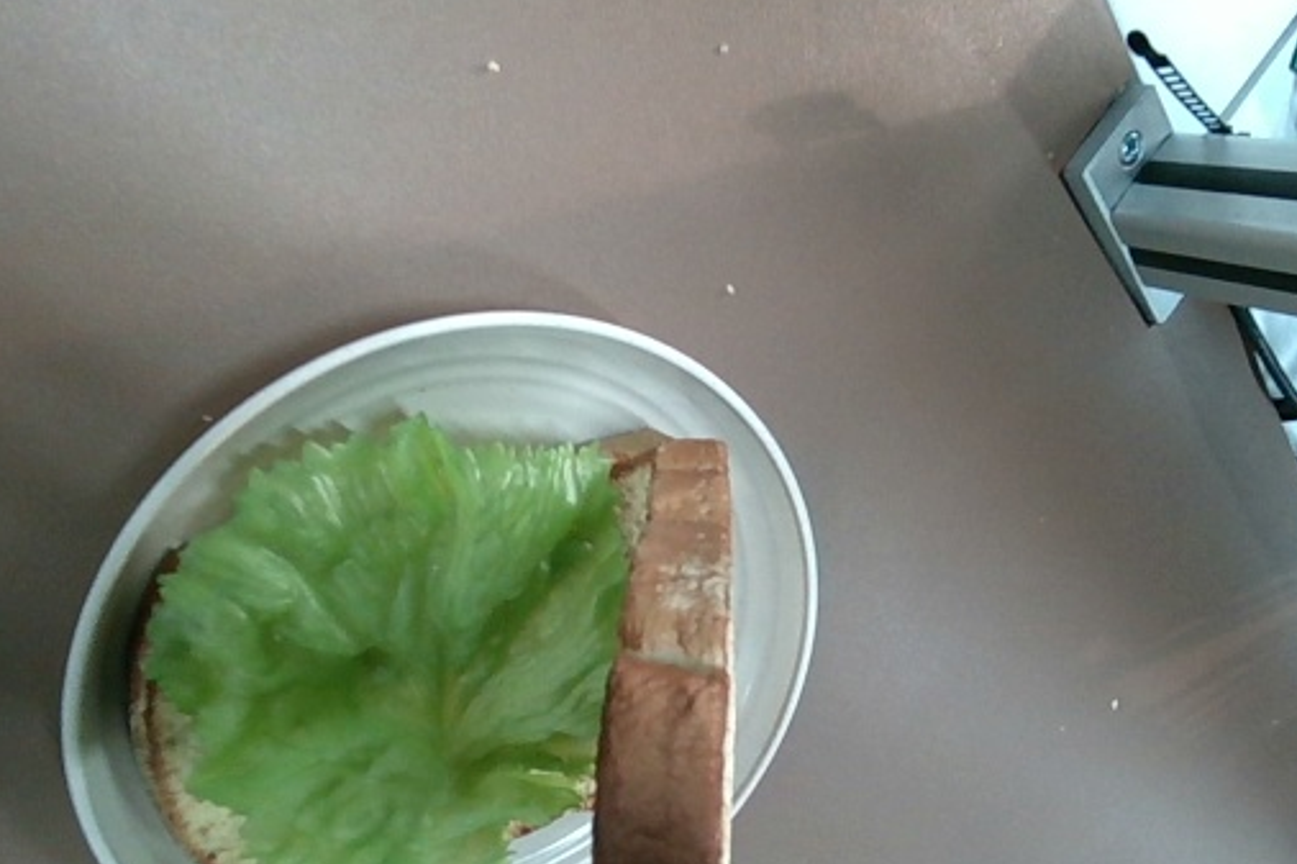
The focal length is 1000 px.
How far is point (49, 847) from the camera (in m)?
0.25
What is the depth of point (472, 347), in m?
0.23
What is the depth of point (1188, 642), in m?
0.51
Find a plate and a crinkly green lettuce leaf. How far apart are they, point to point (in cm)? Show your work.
Plate: pixel (490, 373), depth ≈ 24.2 cm
Crinkly green lettuce leaf: pixel (388, 642), depth ≈ 22.1 cm
Difference across the image ≈ 6.7 cm
Depth difference = 24.2 - 22.1 = 2.1 cm
Straight-line distance = sqrt(difference across the image^2 + depth difference^2) = sqrt(6.7^2 + 2.1^2) = 7.0 cm
